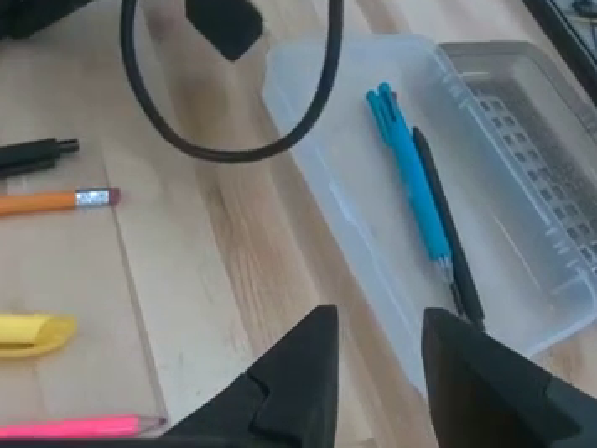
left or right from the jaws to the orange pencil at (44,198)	Left.
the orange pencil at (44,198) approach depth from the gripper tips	14 centimeters.
